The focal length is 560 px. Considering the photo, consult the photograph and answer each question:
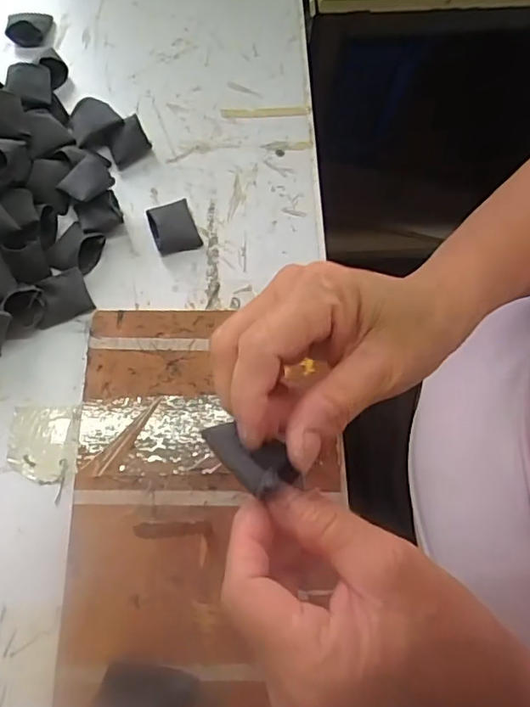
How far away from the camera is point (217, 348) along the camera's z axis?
0.765ft

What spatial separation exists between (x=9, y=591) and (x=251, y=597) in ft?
0.806

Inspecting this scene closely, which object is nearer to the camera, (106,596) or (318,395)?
(318,395)

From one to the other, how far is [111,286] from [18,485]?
0.162 m

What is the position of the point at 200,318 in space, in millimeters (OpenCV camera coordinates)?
(-50, -27, 416)

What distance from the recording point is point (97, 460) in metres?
0.379

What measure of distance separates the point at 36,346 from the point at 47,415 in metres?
0.056

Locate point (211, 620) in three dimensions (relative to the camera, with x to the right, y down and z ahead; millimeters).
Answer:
(-34, 163, 354)

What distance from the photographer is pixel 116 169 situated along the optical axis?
1.522ft

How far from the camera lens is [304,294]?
21.8cm

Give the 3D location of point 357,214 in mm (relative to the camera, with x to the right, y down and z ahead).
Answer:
(175, -270, 1079)

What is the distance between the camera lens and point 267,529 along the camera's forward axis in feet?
0.711

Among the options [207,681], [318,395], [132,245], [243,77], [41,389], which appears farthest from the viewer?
[243,77]

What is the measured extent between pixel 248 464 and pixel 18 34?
501 mm

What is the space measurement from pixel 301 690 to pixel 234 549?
1.86 inches

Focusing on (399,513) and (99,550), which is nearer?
(99,550)

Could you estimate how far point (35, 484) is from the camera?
38.3cm

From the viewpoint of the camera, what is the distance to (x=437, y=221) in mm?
1112

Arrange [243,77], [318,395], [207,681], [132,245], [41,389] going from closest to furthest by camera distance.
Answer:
[318,395] → [207,681] → [41,389] → [132,245] → [243,77]

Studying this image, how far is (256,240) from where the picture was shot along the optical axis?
0.453 meters

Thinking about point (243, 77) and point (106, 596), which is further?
point (243, 77)

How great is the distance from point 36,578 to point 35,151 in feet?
1.071

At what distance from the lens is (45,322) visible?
41.9 cm
